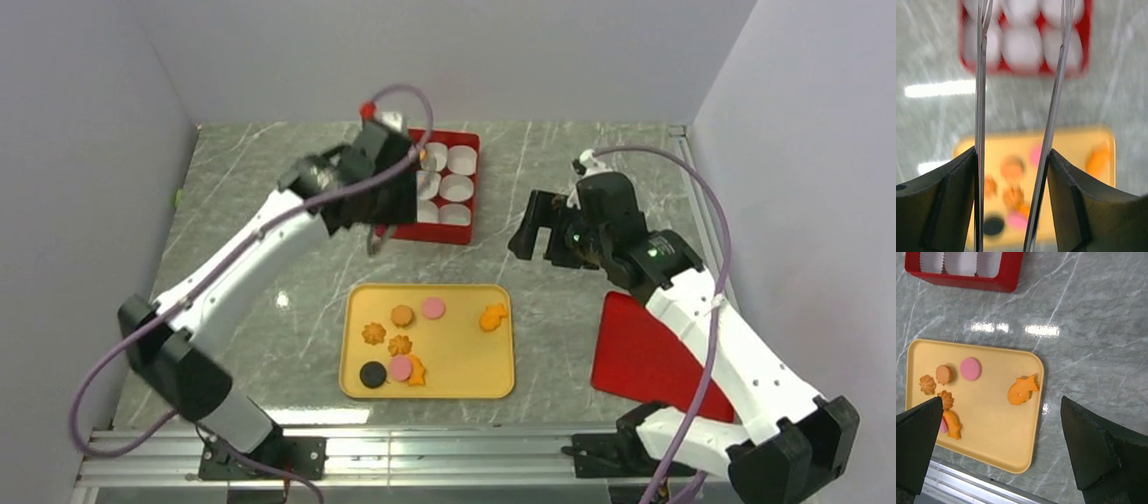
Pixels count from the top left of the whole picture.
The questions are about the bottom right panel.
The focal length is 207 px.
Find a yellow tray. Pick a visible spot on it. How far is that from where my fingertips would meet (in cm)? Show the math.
Where the fingertips would meet: at (999, 402), depth ≈ 14.9 cm
Yellow tray: at (993, 430), depth ≈ 39.4 cm
Ahead = object depth - fingertip depth = 39.4 - 14.9 = 24.5 cm
Right of the fingertips ≈ -2.2 cm
Down from the fingertips ≈ 8.4 cm
Total distance = √(ahead² + right² + down²) = √(24.5² + (-2.2)² + 8.4²) = 26.0 cm
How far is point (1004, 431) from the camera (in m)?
0.39
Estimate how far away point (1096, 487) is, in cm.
8.8
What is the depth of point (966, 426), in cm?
41.9
